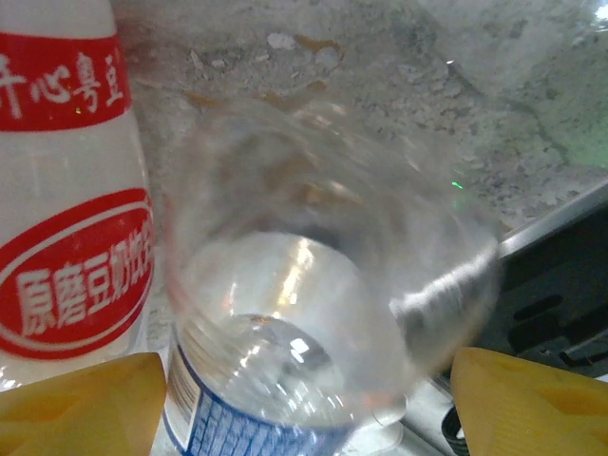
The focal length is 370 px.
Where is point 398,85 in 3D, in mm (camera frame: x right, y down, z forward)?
(22, -34, 88)

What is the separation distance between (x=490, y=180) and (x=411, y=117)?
1.22 inches

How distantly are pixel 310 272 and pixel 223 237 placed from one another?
0.026 meters

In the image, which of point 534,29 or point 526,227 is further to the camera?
point 526,227

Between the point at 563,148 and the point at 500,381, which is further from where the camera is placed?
the point at 563,148

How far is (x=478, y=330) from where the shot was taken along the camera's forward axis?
0.134 m

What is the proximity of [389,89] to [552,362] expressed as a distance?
0.409ft

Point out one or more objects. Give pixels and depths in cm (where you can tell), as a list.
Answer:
- red label (71, 223): 7.0 cm
- clear blue-labelled bottle (313, 313)

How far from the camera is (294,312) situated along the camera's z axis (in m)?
0.102

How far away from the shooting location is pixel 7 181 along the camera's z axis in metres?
0.062

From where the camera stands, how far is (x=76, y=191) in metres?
0.070

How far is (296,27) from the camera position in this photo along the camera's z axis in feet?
0.268

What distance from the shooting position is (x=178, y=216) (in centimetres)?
10.7

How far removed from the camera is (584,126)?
94 mm

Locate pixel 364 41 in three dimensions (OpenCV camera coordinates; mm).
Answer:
(13, -42, 83)

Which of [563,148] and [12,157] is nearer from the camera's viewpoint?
[12,157]

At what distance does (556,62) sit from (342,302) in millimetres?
78

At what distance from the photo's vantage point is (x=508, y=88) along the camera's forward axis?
89 millimetres
